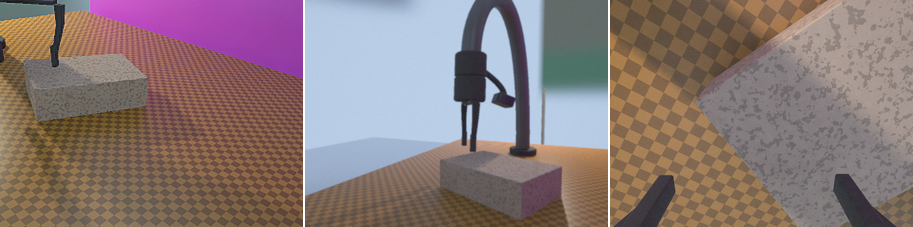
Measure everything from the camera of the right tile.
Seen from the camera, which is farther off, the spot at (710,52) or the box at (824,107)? The spot at (710,52).
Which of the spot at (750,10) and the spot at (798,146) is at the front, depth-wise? The spot at (798,146).
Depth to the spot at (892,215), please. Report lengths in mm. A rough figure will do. 237 millimeters.
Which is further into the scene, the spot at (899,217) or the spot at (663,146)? The spot at (899,217).
